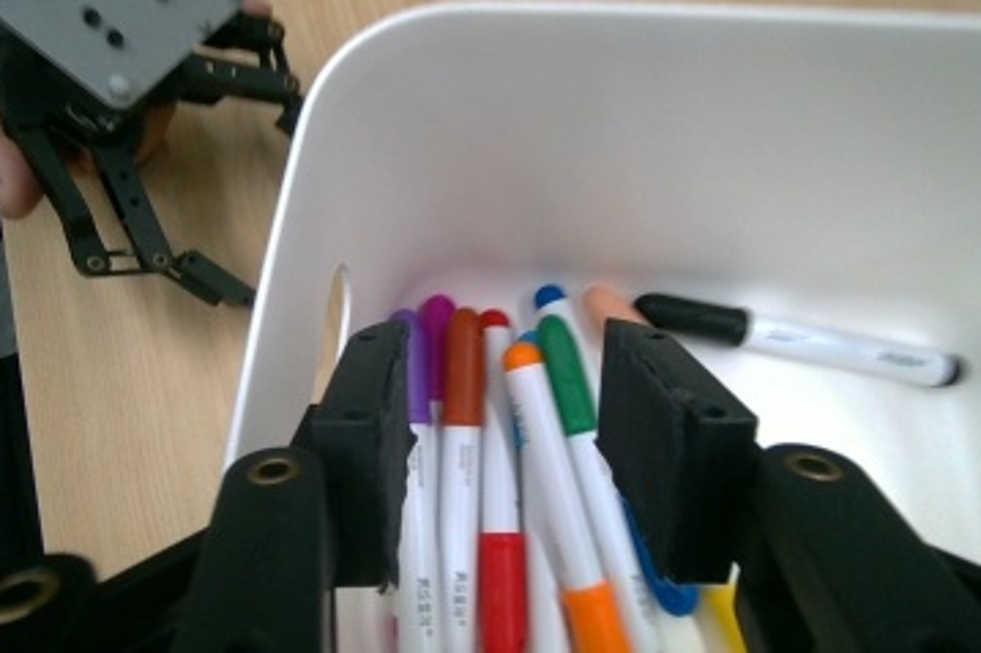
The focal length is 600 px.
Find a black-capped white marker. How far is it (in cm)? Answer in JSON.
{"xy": [810, 337], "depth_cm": 24.6}
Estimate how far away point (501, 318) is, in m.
0.247
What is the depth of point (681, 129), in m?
0.170
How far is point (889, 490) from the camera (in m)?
0.239
